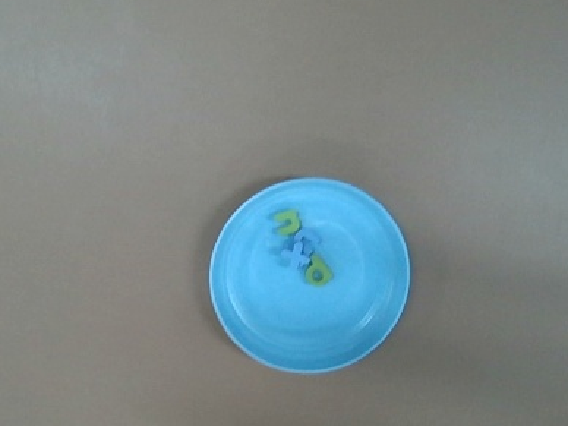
i need the depth for the blue plate @ x=328, y=333
A: 281 mm
B: 596 mm
C: 1265 mm

B

Tell me the distance from the camera to the spot at x=256, y=236.
A: 907 mm
B: 580 mm

B

Depth to the spot at x=182, y=8, please.
A: 555 mm
B: 1128 mm

A

